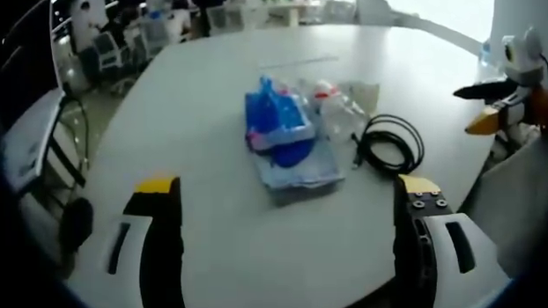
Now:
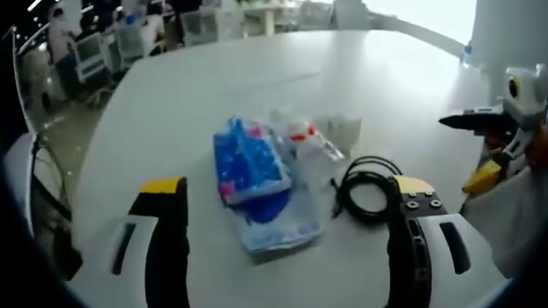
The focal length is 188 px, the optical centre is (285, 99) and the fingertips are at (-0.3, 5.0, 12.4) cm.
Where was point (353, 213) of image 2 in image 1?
[373, 164]
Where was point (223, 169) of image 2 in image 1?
[252, 121]
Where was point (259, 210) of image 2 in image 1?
[284, 156]
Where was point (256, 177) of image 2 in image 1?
[283, 125]
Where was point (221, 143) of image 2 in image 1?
[252, 99]
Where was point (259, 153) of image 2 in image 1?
[286, 108]
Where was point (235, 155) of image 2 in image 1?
[265, 108]
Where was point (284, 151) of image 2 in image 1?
[309, 109]
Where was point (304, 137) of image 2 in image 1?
[327, 95]
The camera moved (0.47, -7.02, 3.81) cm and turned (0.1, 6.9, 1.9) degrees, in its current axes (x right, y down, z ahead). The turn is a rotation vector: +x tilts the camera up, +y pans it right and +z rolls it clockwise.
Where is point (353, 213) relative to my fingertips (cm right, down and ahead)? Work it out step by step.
In image 1: (373, 164)
Lens distortion: too large to triangulate
Depth by eye ≈ 21.5 cm
Right of the camera ≈ 9.5 cm
Down from the camera ≈ 16.0 cm
Offset = (right, down, depth) − fingertips = (9.5, 16.0, 21.5) − (-0.3, 5.0, 12.4) = (9.8, 11.0, 9.1) cm
If I closed now, would that point be between the fingertips? no
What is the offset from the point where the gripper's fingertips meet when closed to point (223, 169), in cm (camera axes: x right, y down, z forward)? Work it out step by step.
In image 1: (252, 121)
Lens distortion: too large to triangulate
Depth by eye ≈ 24.7 cm
Right of the camera ≈ -9.1 cm
Down from the camera ≈ 10.1 cm
Offset = (right, down, depth) − fingertips = (-9.1, 10.1, 24.7) − (-0.3, 5.0, 12.4) = (-8.8, 5.1, 12.3) cm
If I closed now, would that point be between the fingertips? no
